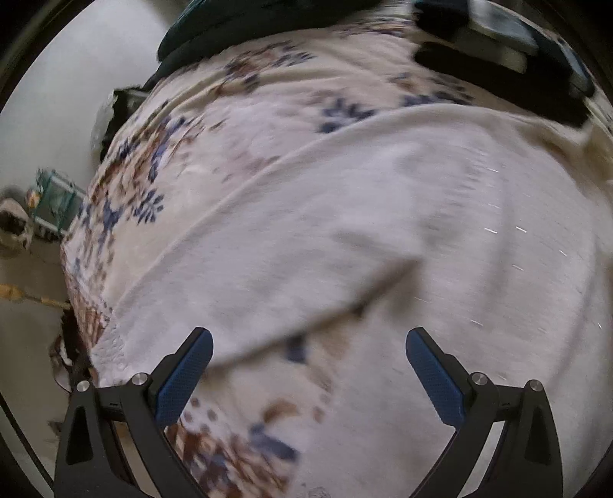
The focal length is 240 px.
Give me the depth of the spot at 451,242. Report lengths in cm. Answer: 14.1
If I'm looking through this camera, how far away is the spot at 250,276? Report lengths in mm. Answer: 180
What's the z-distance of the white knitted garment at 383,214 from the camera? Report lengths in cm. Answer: 15.8
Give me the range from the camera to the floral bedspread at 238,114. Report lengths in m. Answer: 0.260
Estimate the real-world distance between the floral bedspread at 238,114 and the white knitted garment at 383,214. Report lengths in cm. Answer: 23.9
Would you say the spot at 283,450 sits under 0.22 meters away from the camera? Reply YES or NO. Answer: YES
